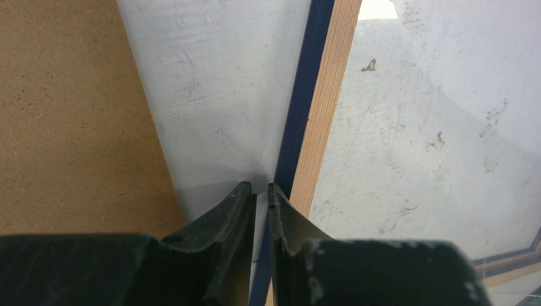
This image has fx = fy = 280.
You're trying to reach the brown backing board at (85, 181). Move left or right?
left

